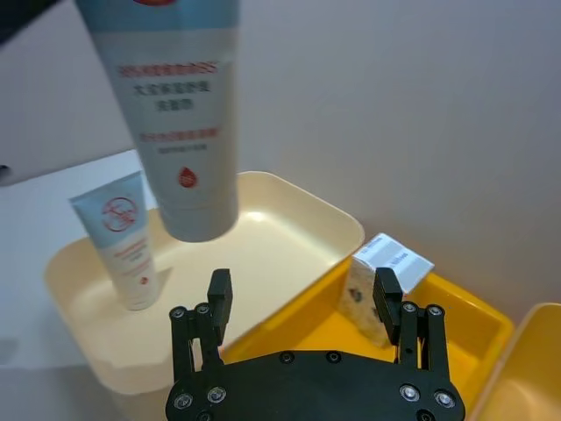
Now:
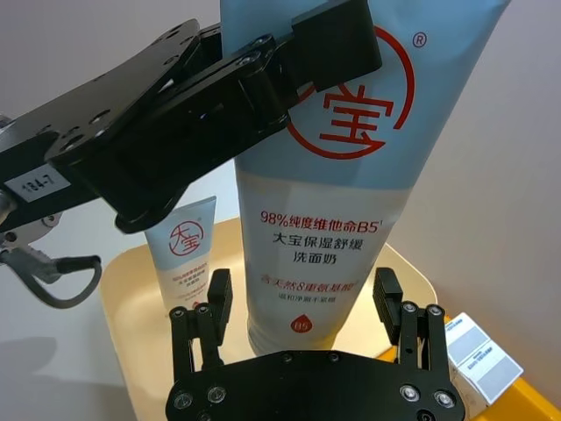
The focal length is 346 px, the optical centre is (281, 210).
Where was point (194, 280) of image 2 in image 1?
[136, 255]
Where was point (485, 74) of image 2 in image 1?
[350, 22]
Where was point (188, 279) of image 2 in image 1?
[131, 254]
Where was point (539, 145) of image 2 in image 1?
[401, 71]
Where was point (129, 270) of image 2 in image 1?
[75, 264]
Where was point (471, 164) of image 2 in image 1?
[359, 103]
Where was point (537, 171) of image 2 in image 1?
[406, 94]
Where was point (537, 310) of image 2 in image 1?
[436, 213]
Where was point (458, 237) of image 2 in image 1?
[366, 170]
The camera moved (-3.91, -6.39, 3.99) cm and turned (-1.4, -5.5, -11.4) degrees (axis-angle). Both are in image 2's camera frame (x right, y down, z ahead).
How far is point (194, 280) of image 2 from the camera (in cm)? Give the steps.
In image 1: (136, 255)
Lens distortion: small
Corrected for the turn = (136, 255) rotated by (1.4, 5.5, 11.4) degrees = (169, 220)
Shift in y = 220 − 280 = -60 px
Pixels from centre = 220 − 210 = 10 px
Depth = (focal length × move down − pixels from centre × move ahead) / shift = (346 × (-6.39) − 10 × 3.99) / (-60) = (-2210.94 − 39.9) / (-60) = -2250.84 / (-60) = 37.5 cm
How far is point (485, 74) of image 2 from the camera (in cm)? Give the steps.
In image 1: (350, 22)
Lens distortion: small
Corrected for the turn = (350, 22) rotated by (1.4, 5.5, 11.4) degrees = (425, 27)
Shift in x = 425 − 485 = -60 px
Pixels from centre = 425 − 281 = 144 px
Depth = (focal length × move right − pixels from centre × move ahead) / shift = (346 × (-3.91) − 144 × 3.99) / (-60) = (-1352.86 − 574.56) / (-60) = -1927.42 / (-60) = 32.1 cm
